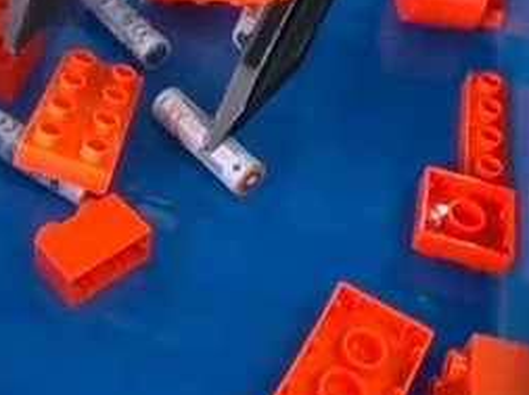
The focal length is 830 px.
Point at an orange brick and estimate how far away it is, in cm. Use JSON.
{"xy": [76, 134], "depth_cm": 26.5}
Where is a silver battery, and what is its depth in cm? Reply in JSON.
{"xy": [176, 113], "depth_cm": 28.6}
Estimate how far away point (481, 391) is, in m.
0.199
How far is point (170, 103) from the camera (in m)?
0.289
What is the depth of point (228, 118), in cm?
26.8
